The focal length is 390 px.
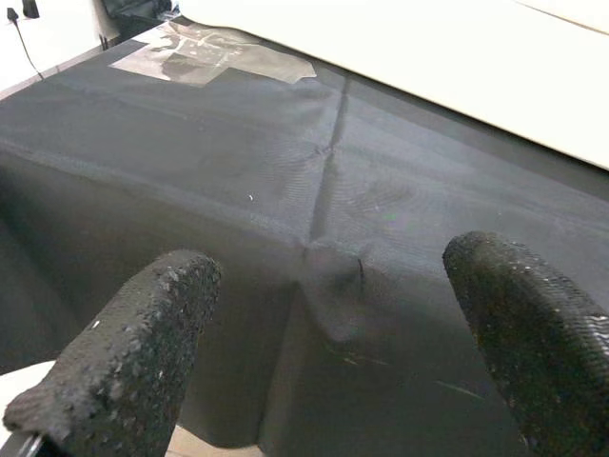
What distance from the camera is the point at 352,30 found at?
0.926 ft

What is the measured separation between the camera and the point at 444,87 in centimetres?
27.1

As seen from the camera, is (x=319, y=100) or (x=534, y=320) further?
(x=319, y=100)

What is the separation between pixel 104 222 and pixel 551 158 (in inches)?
10.96

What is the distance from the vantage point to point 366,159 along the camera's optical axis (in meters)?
0.226

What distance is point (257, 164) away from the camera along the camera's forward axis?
0.677 feet

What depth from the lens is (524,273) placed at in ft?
0.242

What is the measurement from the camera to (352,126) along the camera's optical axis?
0.817ft

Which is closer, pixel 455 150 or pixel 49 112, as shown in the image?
pixel 49 112

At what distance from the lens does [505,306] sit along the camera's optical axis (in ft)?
0.252

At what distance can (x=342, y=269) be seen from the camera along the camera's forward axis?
0.574 ft

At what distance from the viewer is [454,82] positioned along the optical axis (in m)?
0.267

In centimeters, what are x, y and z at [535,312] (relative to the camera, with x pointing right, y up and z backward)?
(4.0, -1.5, -6.9)

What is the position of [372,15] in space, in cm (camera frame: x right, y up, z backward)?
(4.6, 15.2, -27.5)

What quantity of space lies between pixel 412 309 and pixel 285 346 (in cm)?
6.3

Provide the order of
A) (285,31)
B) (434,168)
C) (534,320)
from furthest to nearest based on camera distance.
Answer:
(285,31)
(434,168)
(534,320)

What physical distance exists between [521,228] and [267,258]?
5.34 inches

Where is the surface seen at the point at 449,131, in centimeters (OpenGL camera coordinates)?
(9.7, 6.6, -26.5)

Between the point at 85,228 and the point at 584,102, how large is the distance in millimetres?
302

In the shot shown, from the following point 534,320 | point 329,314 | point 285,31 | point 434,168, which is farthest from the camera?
point 285,31

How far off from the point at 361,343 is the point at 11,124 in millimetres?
199

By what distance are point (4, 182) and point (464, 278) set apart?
211 millimetres

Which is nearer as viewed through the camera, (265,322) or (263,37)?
(265,322)
